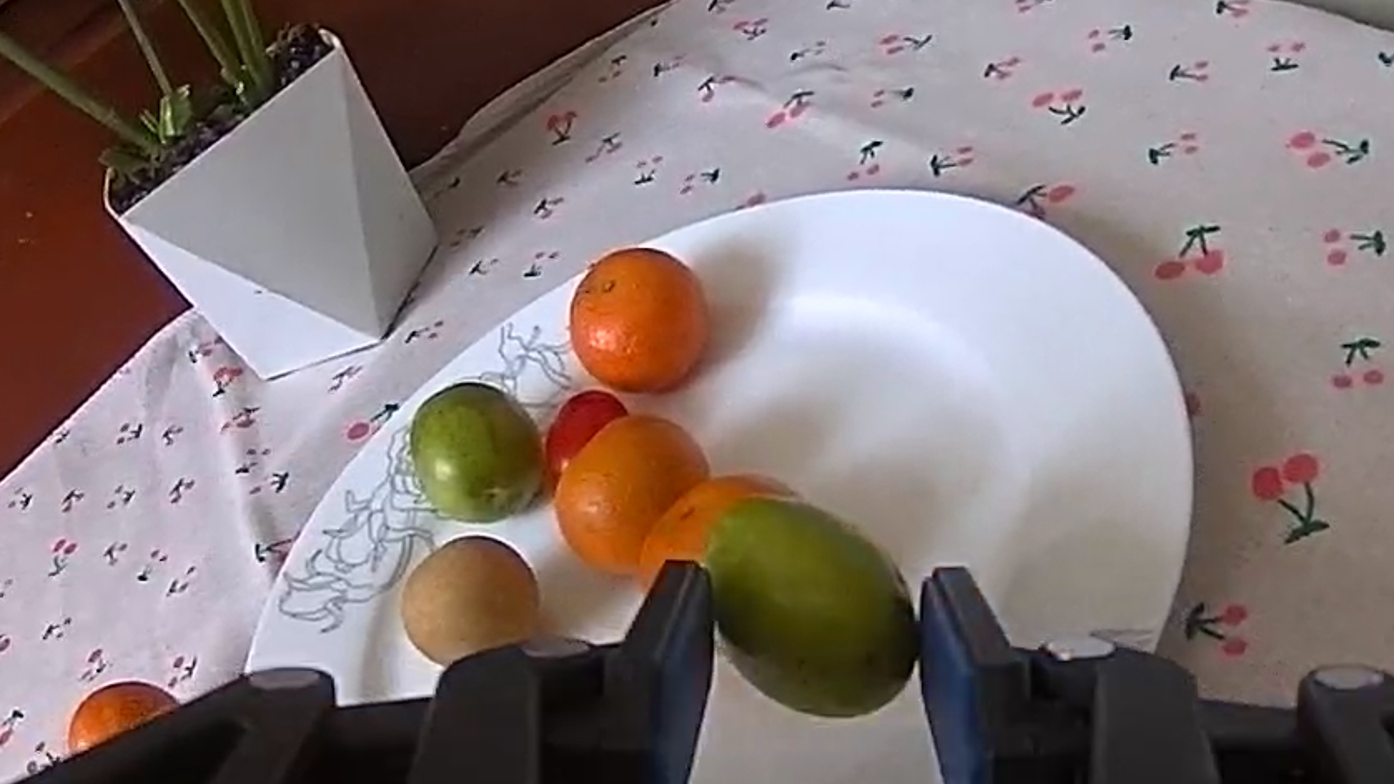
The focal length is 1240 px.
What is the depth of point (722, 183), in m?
0.36
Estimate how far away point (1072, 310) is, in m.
0.24
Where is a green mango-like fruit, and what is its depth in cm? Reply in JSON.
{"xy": [809, 603], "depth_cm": 13.5}
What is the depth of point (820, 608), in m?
0.14
